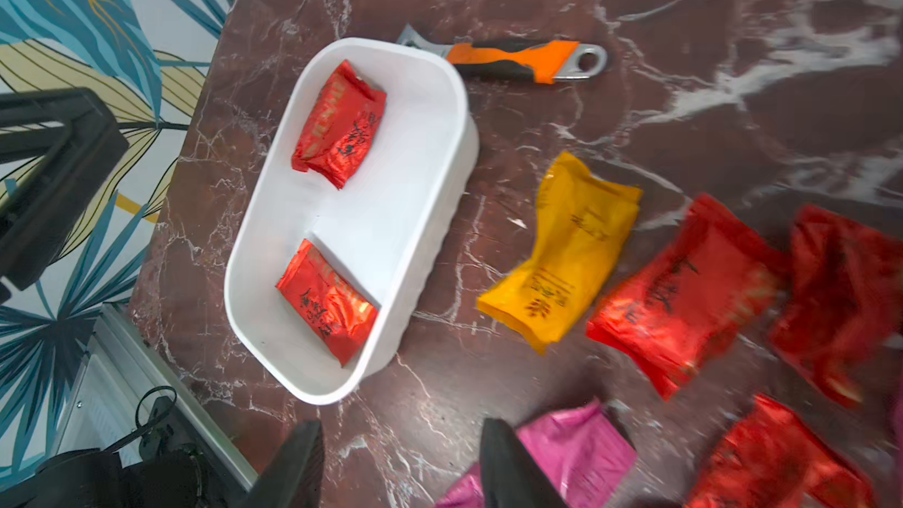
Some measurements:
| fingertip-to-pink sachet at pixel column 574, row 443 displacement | right: 9 cm, down: 9 cm and forward: 6 cm |
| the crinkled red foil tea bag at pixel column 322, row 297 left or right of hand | left |
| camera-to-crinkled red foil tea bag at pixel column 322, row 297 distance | 33 cm |
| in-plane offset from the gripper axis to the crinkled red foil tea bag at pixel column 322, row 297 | left: 7 cm and down: 11 cm |
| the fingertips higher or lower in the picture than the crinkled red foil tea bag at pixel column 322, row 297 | lower |
